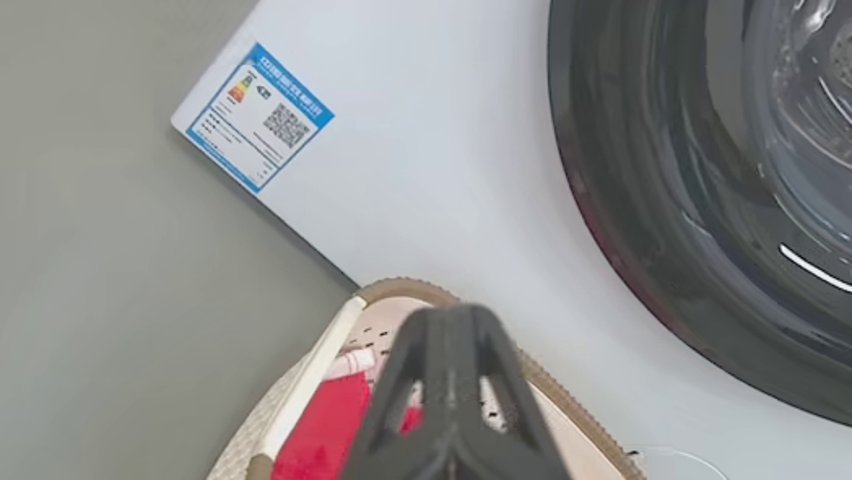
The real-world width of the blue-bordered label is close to 6 centimetres.
